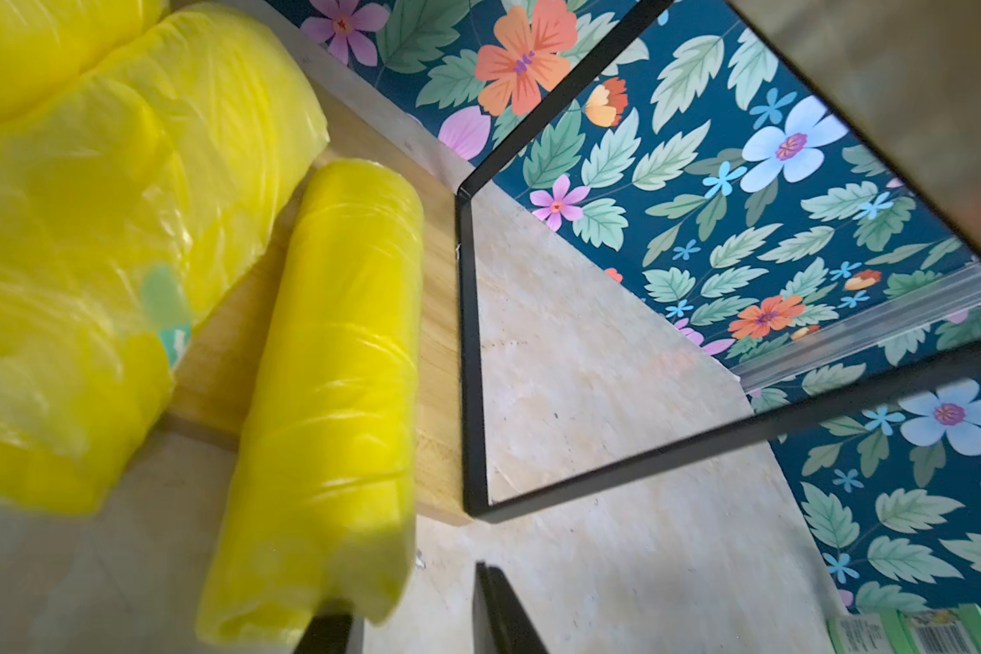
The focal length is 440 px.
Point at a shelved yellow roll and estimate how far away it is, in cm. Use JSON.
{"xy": [318, 529], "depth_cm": 9.0}
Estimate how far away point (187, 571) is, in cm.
11.9
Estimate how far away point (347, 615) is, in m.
0.084
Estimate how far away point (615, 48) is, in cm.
23.1
